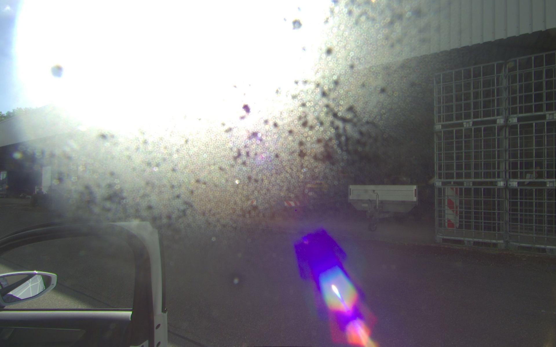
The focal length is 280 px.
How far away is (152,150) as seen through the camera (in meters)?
29.5

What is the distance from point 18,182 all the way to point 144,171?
1233 cm

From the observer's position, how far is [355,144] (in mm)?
21376

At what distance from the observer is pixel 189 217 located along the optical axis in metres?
10.1

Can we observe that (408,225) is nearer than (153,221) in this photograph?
Yes

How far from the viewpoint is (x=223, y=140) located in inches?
943

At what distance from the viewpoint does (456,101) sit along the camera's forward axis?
6.45 metres

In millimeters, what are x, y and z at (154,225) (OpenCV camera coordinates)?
(-3891, 1428, 8959)

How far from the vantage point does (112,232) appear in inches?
311

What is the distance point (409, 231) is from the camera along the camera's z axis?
291 inches

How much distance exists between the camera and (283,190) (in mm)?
9862

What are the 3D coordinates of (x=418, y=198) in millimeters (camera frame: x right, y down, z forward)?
(3702, 511, 7518)

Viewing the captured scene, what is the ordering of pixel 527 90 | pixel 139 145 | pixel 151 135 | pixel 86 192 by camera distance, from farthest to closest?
pixel 139 145
pixel 151 135
pixel 86 192
pixel 527 90

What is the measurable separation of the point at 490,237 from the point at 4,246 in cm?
1066

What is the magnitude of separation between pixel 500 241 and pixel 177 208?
10.6m

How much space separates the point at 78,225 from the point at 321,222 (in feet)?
25.2

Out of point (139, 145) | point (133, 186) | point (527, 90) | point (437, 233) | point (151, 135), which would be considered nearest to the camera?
point (527, 90)

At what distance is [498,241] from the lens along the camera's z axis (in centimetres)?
542

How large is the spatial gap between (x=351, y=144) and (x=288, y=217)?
42.2 ft

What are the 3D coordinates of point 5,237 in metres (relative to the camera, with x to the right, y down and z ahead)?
(-7.13, 1.48, 7.45)

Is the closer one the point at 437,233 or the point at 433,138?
the point at 437,233

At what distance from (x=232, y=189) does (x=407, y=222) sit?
592cm
